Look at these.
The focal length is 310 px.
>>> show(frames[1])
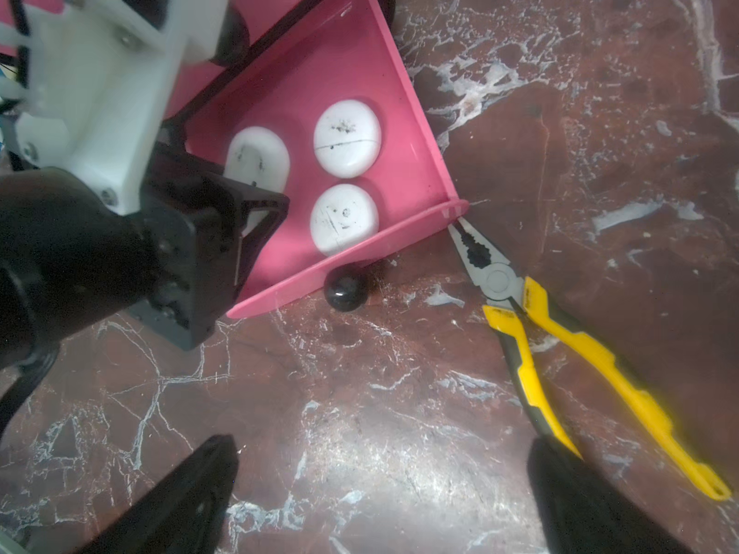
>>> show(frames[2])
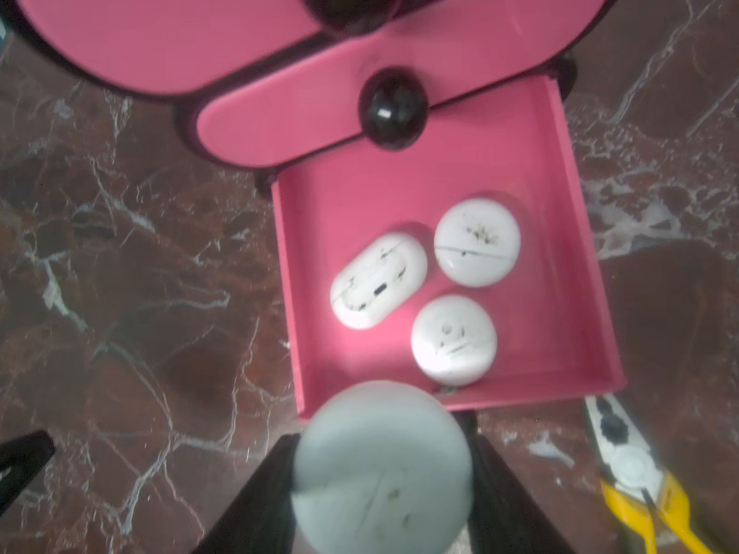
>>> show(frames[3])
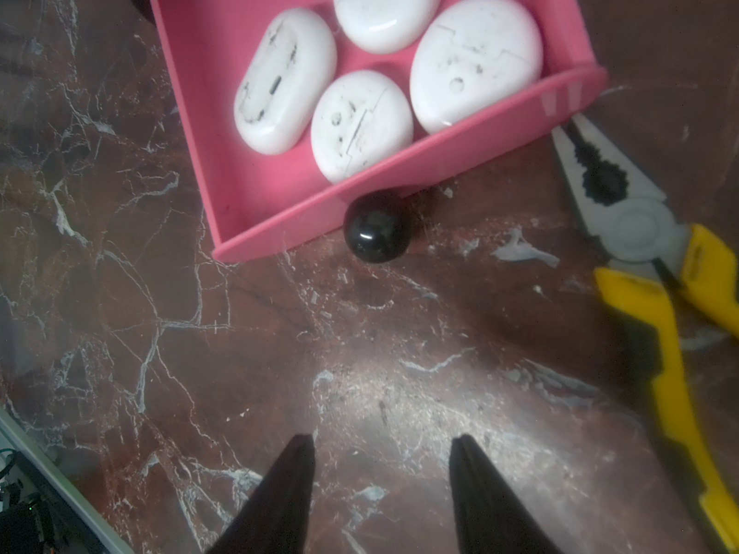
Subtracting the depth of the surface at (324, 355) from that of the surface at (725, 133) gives -3.2 inches.
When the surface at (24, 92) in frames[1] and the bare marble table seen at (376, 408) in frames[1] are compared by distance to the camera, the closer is the surface at (24, 92) in frames[1].
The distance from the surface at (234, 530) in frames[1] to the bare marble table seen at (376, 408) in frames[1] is 6.0 inches.
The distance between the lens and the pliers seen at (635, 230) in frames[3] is 4.0 inches.
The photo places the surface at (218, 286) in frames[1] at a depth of 5.7 inches.
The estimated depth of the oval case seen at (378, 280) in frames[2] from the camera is 7.3 inches.
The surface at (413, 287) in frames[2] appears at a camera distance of 7.3 inches.
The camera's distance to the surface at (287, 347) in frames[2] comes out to 9.3 inches.
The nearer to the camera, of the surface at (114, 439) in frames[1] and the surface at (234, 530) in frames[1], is the surface at (234, 530) in frames[1].
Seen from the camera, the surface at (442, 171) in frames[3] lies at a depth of 5.2 inches.
